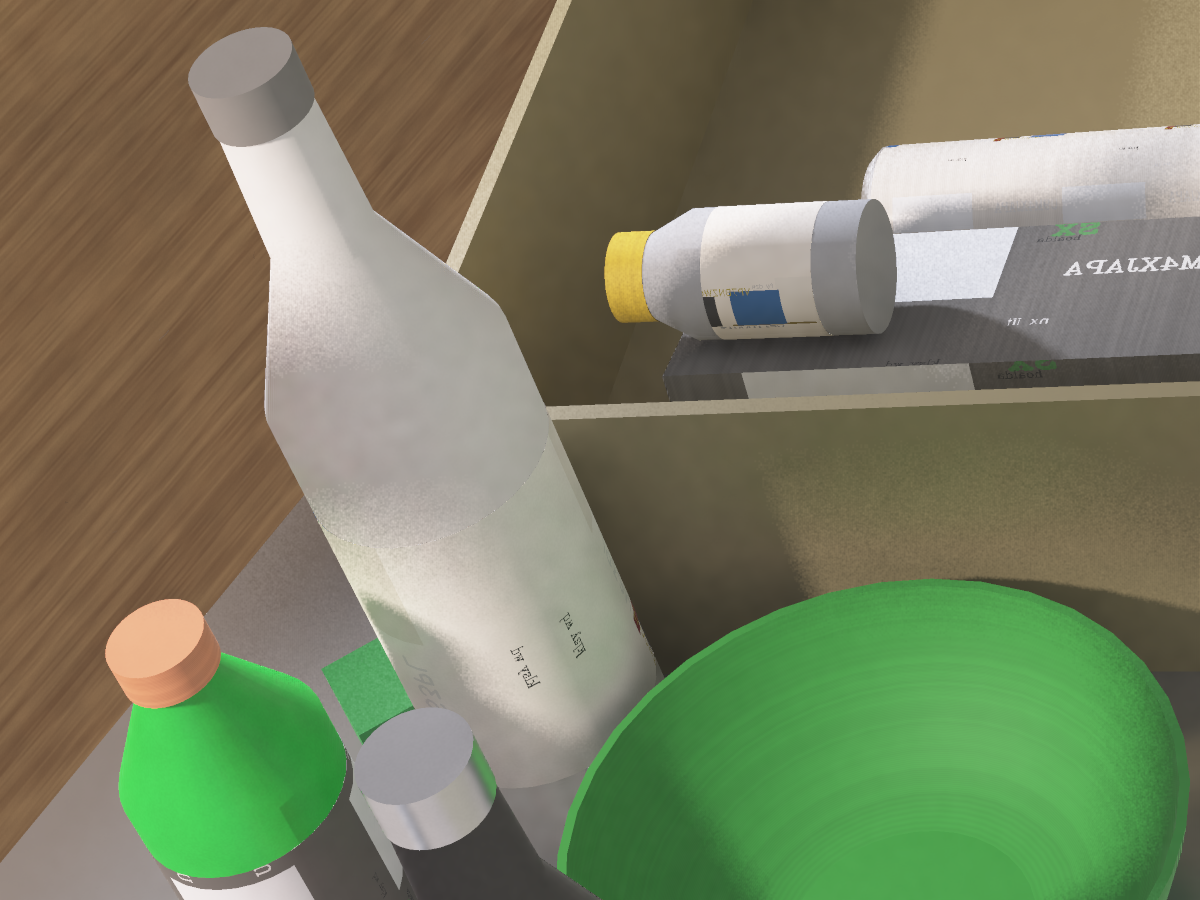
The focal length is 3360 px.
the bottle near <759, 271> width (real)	0.043 m.
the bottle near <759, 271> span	0.095 m.
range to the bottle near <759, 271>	1.068 m.
